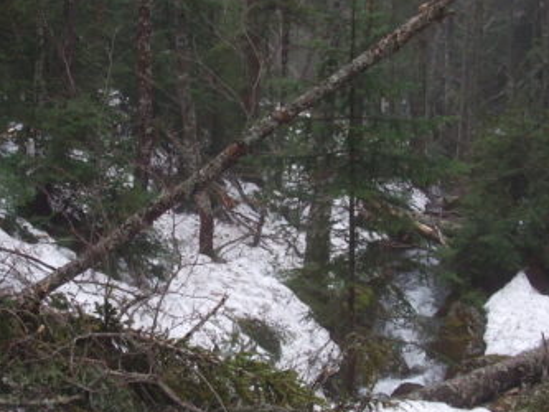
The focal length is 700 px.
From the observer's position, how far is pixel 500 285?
53.1ft

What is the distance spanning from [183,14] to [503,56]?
23.5 meters

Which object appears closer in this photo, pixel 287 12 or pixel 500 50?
pixel 287 12

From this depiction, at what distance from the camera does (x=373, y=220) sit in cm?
842

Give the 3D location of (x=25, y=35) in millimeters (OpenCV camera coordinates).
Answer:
(-4875, -3369, 13340)

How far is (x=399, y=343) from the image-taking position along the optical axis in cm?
909

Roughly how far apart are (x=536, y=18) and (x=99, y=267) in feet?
93.9

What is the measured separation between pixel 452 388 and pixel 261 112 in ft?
32.4

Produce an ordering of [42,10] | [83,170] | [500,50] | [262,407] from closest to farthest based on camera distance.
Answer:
[262,407]
[83,170]
[42,10]
[500,50]

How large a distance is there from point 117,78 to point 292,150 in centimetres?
879

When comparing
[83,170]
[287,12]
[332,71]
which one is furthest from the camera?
[287,12]

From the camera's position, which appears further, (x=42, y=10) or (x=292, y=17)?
(x=292, y=17)

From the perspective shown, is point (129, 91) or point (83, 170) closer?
point (83, 170)

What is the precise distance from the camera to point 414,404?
734cm

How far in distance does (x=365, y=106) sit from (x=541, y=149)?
927 centimetres

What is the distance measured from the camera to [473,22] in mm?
31798

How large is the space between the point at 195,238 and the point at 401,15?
47.1 ft

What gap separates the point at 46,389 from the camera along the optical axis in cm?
407

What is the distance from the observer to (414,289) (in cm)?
1693

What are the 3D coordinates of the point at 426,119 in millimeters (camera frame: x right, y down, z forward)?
(1609, -937, 8034)

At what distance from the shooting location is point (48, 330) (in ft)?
14.6

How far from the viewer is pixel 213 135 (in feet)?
62.1

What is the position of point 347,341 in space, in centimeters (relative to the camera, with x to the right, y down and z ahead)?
(62, 120, 635)
